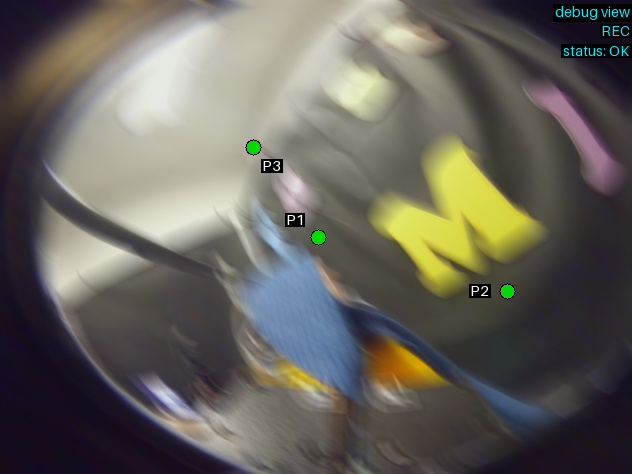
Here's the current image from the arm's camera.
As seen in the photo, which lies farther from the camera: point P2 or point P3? Point P3.
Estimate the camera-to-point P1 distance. Close to 86.0 cm.
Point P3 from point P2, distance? That's roughly 275.1 cm.
